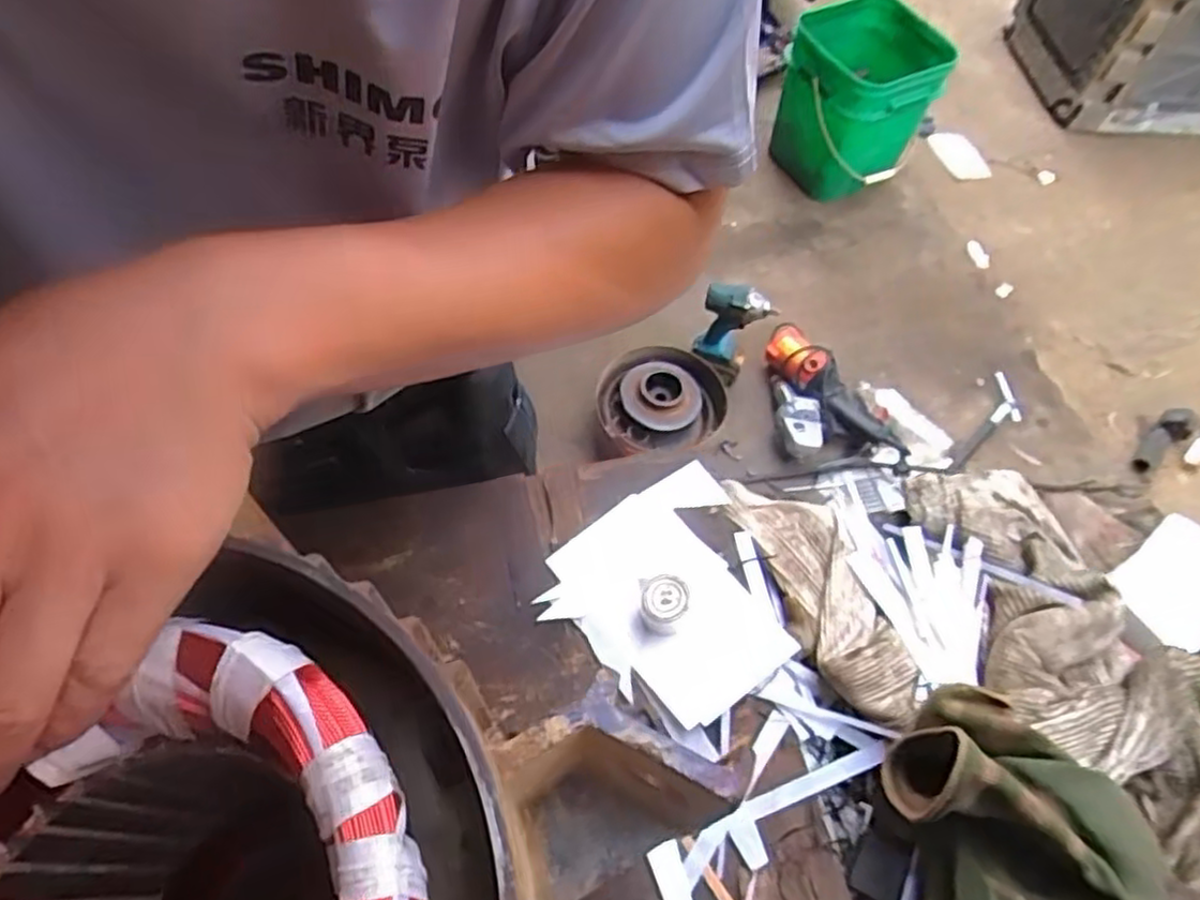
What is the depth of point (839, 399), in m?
1.50
